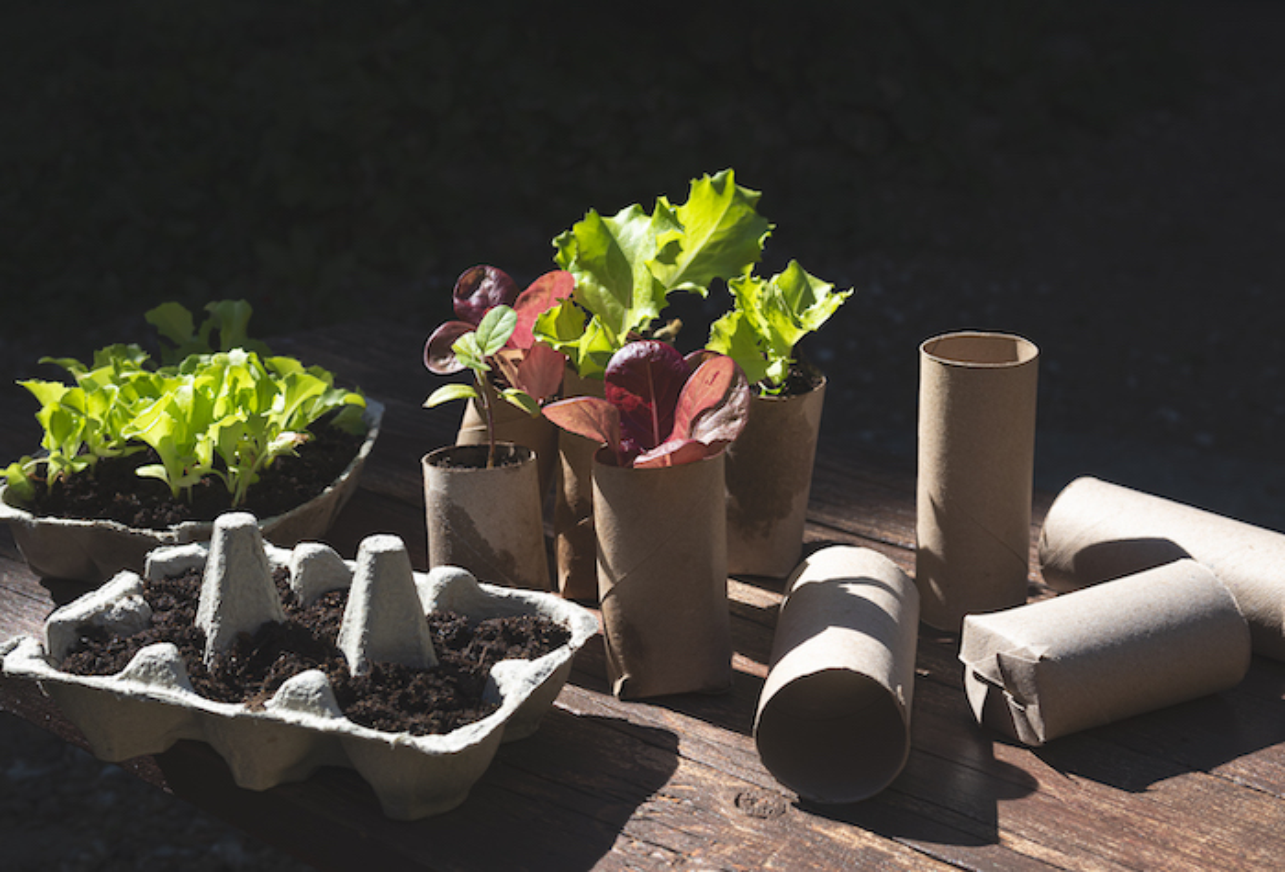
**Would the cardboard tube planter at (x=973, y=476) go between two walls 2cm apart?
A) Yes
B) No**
B)

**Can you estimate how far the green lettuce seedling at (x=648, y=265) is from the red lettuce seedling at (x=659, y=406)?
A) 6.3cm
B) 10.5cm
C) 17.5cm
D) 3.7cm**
A)

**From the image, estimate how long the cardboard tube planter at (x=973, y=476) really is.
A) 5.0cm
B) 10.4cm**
B)

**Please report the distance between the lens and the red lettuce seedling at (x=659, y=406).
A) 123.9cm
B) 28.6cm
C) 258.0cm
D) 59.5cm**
D)

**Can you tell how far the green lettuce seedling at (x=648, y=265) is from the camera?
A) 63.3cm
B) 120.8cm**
A)

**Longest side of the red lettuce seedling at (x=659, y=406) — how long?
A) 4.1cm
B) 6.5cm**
B)

